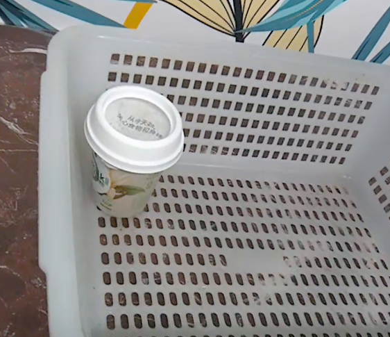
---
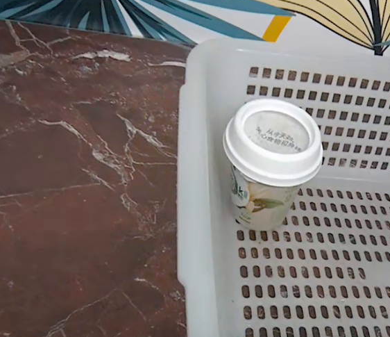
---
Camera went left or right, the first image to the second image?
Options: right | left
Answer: left
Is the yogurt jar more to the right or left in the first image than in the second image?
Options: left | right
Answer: left
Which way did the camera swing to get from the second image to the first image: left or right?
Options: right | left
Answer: right
